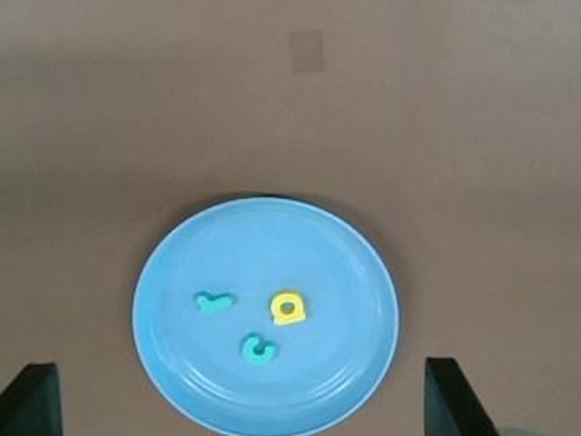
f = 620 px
gripper to the blue plate at 336,365: go left or go right?
Right.
If the end effector travels 10cm straight along where it's pointed, does it stop short of the blue plate at 336,365? Reply YES or NO.
YES.
